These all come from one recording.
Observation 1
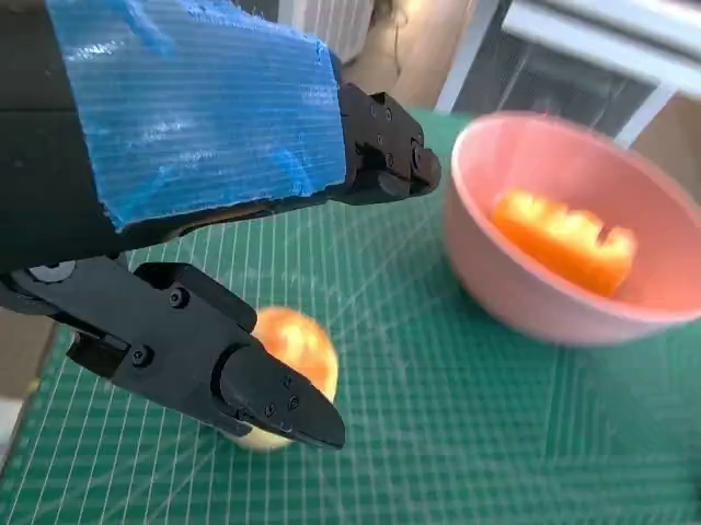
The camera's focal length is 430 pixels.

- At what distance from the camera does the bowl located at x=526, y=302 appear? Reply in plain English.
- 24.7 centimeters or so.
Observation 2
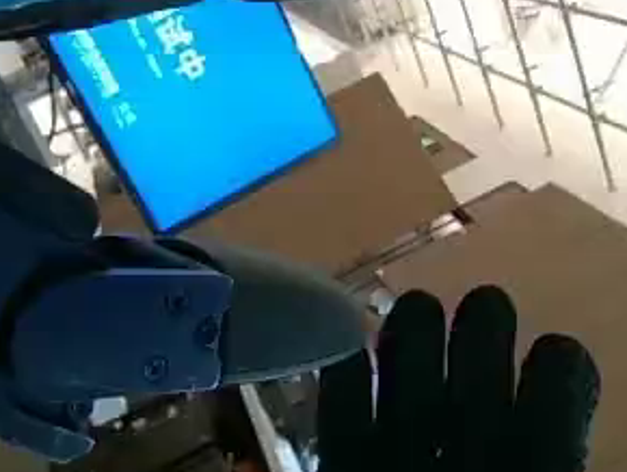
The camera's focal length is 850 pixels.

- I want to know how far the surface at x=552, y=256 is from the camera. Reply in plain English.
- Somewhere near 335.0 centimeters.
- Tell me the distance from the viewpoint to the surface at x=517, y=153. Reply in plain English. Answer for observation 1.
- About 36.0 centimeters.
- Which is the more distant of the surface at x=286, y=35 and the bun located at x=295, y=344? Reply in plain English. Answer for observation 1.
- The bun located at x=295, y=344 is farther.
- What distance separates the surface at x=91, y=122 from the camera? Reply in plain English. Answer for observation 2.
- It's about 120.6 centimeters away.
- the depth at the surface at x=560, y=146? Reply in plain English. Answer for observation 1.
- Looks like 36.0 centimeters.
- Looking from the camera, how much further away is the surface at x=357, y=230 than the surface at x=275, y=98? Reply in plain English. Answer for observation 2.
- The surface at x=357, y=230 sits 215.4 centimeters further back.
